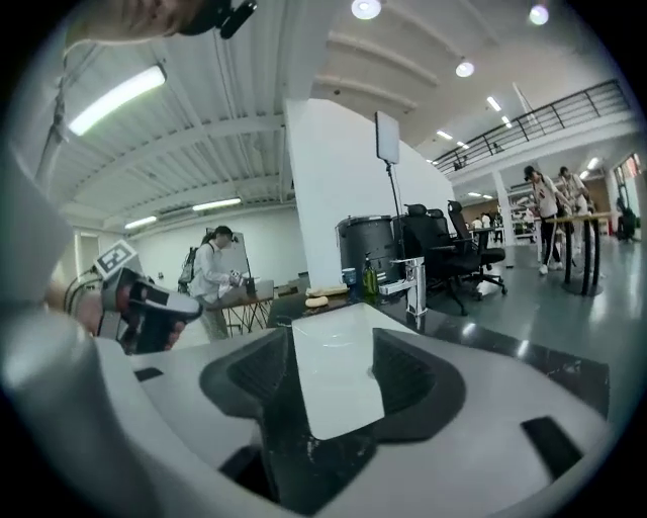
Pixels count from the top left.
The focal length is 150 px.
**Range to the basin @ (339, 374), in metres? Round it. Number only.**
0.3

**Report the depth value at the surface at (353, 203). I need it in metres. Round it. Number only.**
1.7

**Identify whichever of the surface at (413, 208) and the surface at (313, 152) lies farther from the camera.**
surface at (413, 208)

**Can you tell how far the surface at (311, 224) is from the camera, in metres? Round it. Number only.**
1.3

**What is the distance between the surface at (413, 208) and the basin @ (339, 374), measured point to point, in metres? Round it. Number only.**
1.8

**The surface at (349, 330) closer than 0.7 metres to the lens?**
yes

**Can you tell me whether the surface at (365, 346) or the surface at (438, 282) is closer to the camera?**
surface at (365, 346)

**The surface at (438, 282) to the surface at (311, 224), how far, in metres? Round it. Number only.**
1.8

